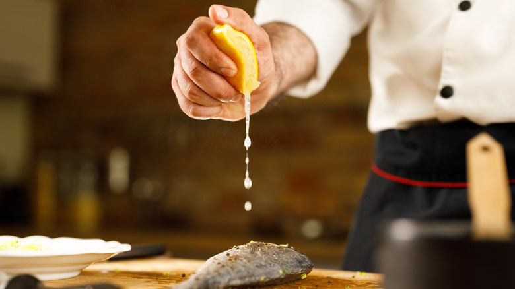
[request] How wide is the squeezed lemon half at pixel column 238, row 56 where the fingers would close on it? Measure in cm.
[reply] 3.7 centimetres
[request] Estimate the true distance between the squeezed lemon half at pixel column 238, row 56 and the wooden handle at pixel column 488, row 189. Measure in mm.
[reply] 295 millimetres
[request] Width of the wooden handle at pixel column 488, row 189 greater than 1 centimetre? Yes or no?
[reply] yes
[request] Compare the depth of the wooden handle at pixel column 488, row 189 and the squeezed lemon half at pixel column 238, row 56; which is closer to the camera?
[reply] the wooden handle
